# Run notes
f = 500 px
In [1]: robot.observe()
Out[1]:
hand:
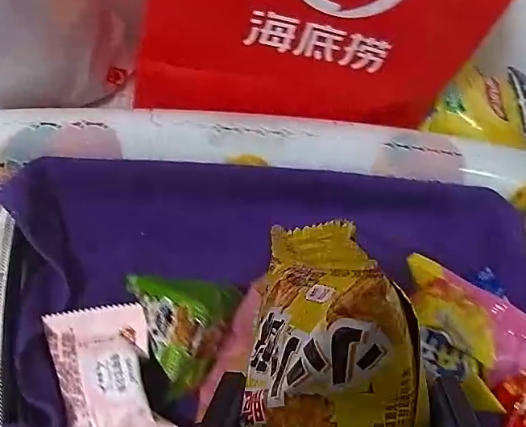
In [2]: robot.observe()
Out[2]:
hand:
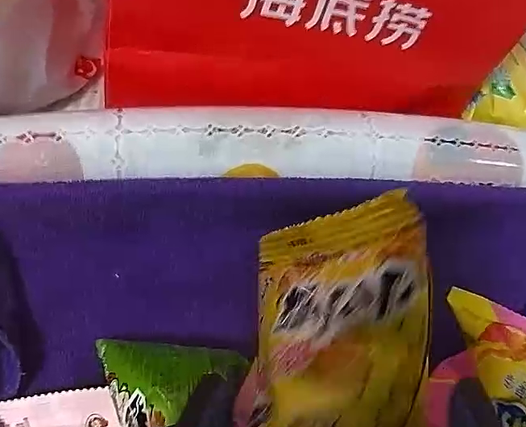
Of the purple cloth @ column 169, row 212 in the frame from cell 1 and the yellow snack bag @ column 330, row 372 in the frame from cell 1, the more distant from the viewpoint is the purple cloth.
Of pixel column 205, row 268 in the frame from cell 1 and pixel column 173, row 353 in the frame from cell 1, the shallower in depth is pixel column 173, row 353 in the frame from cell 1.
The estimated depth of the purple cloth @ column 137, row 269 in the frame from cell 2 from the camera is 220 millimeters.
